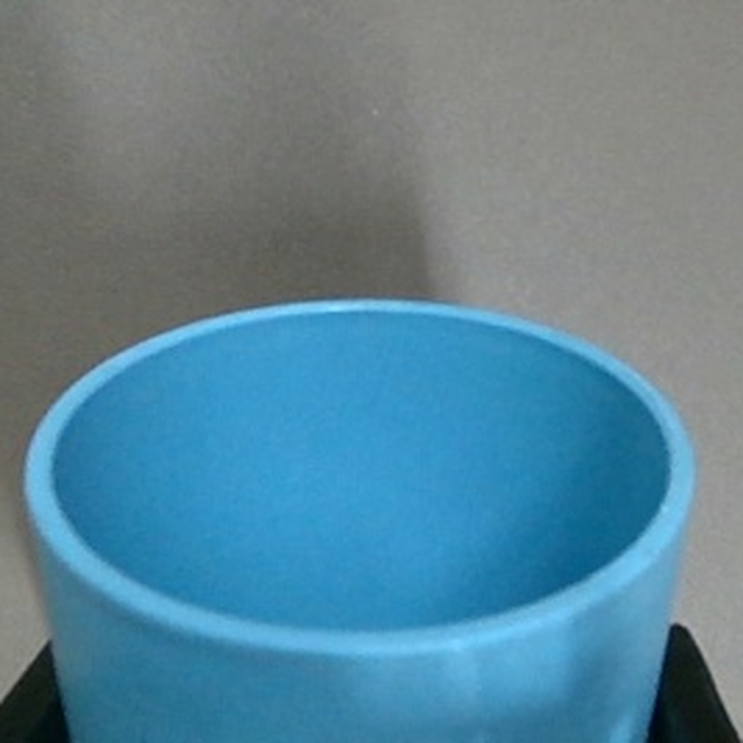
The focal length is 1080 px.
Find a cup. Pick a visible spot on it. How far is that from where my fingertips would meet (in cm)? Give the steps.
Where the fingertips would meet: pixel (373, 666), depth ≈ 16.4 cm
Cup: pixel (360, 546), depth ≈ 17.0 cm
Ahead = object depth - fingertip depth = 17.0 - 16.4 = 0.6 cm
Right of the fingertips ≈ -0.2 cm
Down from the fingertips ≈ -1.7 cm
Distance = √(ahead² + right² + down²) = √(0.6² + (-0.2)² + (-1.7)²) = 1.8 cm
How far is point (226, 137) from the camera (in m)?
0.19
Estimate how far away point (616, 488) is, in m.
0.15
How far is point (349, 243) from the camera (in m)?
0.20
